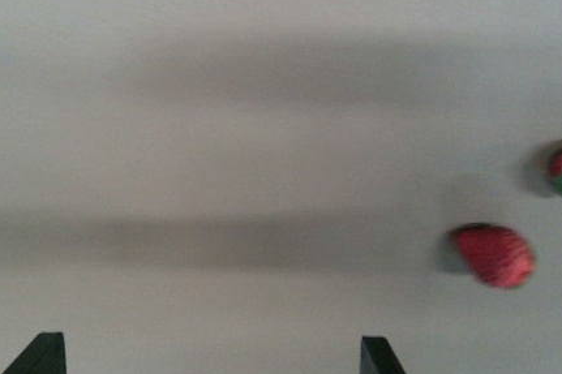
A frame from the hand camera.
The breadth of the red strawberry located at column 498, row 254 is about 3.0 cm.
